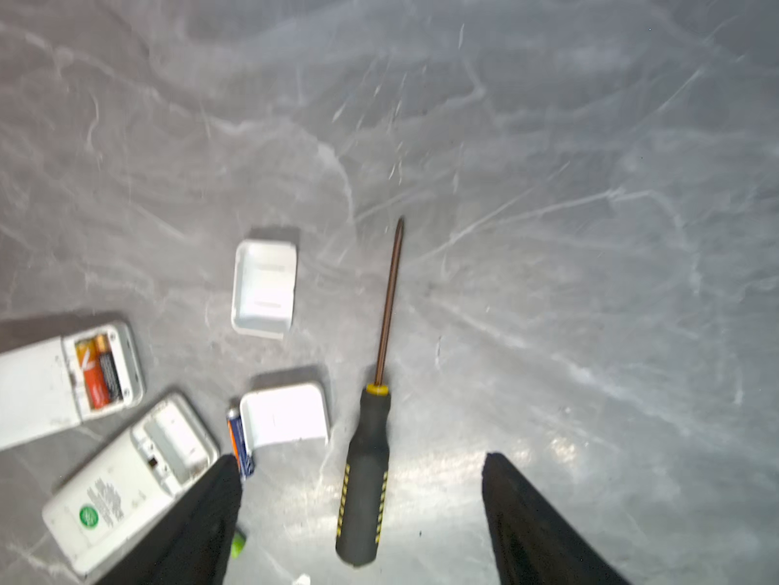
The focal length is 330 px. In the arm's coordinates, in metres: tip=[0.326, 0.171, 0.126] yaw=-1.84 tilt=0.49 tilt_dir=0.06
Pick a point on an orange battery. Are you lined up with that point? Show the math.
Orange battery: pixel (86, 352)
Where the gripper would land: (386, 369)
Error right in the image: about -0.202 m
Error up in the image: about 0.007 m
Image right, in the arm's axes = (cos(yaw), sin(yaw)) = (cos(-1.84), sin(-1.84)) = (-0.266, -0.964)
Image up, in the arm's axes = (-sin(yaw), cos(yaw)) = (0.964, -0.266)
Move = error right * image right + error up * image up = -0.202 * (-0.266, -0.964) + 0.007 * (0.964, -0.266) = (0.060, 0.193) m
Goal = tip + move = (0.326, 0.171) + (0.060, 0.193) = (0.386, 0.364) m
Distance to move = sqrt(0.060^2 + 0.193^2) = 0.202 m
Lined up (within 0.02 m)? 0.202 >= 0.02, so no
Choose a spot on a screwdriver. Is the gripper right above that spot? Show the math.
Screwdriver: pixel (369, 452)
Where the gripper would land: (386, 369)
Error right in the image: about -0.009 m
Error up in the image: about -0.040 m
Image right, in the arm's axes = (cos(yaw), sin(yaw)) = (cos(-1.84), sin(-1.84)) = (-0.266, -0.964)
Image up, in the arm's axes = (-sin(yaw), cos(yaw)) = (0.964, -0.266)
Move = error right * image right + error up * image up = -0.009 * (-0.266, -0.964) + (-0.040) * (0.964, -0.266) = (-0.036, 0.019) m
Goal = tip + move = (0.326, 0.171) + (-0.036, 0.019) = (0.290, 0.190) m
Distance to move = sqrt((-0.036)^2 + 0.019^2) = 0.041 m
Lined up (within 0.02 m)? 0.041 >= 0.02, so no
